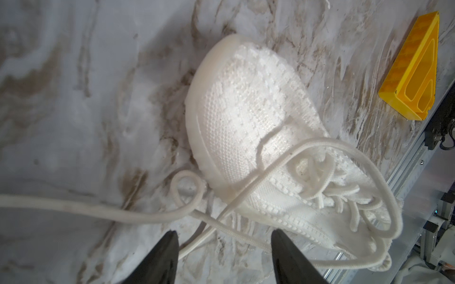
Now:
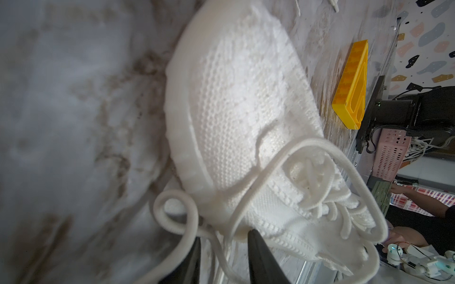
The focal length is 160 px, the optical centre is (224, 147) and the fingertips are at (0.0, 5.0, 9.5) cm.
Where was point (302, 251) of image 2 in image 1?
[314, 237]
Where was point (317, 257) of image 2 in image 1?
[335, 246]
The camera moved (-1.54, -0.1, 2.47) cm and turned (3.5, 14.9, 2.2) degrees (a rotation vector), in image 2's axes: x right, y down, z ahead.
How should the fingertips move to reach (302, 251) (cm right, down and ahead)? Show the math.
Same point in image 1: (314, 237)
Lens distortion: small
With the camera's turn undone = (314, 237) rotated by (-3.5, -14.9, -2.2) degrees = (270, 237)
Shift in x = 270 - 302 = -32 px
Pixels from centre = 270 - 224 = 46 px
Depth = (focal length * move right - pixels from centre * move ahead) / shift = (160 * (-1.54) - 46 * 2.47) / (-32) = (-246.4 - 113.62) / (-32) = -360.02 / (-32) = 11.3 cm
Right of the camera ~ 5.5 cm
Down from the camera ~ 6.9 cm
From the fingertips = (right, down, depth) - fingertips = (5.5, 6.9, 11.3) - (0.0, 5.0, 9.5) = (5.5, 1.9, 1.8) cm
If I closed now, would that point be between the fingertips? no
